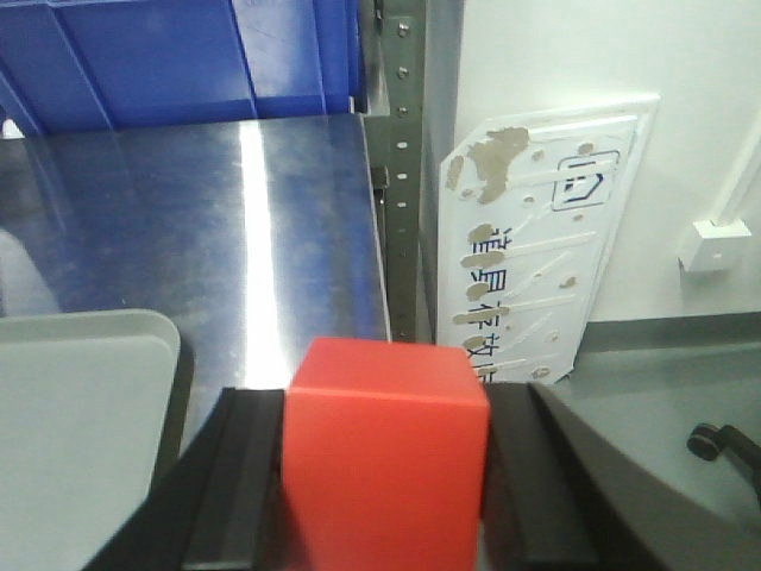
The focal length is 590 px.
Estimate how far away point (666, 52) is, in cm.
80.0
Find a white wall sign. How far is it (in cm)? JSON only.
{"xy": [535, 189], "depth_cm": 91.6}
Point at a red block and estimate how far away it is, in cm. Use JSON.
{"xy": [384, 431], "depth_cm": 9.5}
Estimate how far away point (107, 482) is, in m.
0.311
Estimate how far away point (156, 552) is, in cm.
7.0
